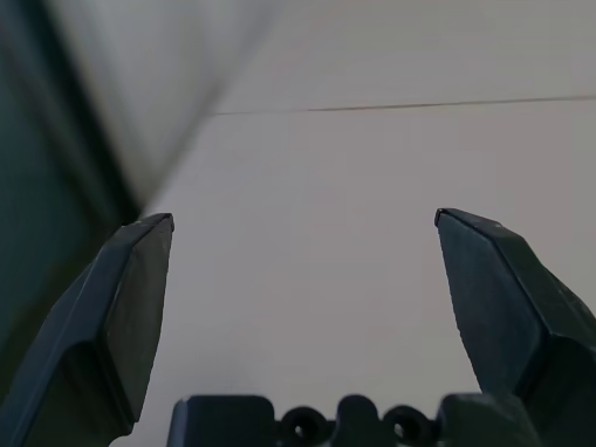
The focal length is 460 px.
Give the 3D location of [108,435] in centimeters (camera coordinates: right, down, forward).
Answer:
(-3.5, 3.9, 8.3)

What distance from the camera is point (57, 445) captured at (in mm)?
68

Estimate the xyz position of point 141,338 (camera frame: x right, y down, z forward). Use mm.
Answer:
(-32, 23, 92)

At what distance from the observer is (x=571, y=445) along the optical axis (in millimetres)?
75

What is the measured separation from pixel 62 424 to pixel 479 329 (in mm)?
79

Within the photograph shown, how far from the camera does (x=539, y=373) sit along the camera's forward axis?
0.258 feet

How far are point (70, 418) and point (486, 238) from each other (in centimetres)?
8.4

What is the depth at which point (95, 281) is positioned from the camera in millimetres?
86

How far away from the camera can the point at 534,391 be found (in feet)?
0.266

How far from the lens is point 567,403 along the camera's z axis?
76mm

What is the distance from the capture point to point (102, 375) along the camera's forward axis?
0.078 meters

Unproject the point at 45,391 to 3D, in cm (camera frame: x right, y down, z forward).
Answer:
(-3.7, 2.5, 6.6)

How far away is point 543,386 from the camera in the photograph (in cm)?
8.0

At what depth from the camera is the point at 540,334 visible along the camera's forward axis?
0.248 ft

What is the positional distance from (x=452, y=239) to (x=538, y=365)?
42mm
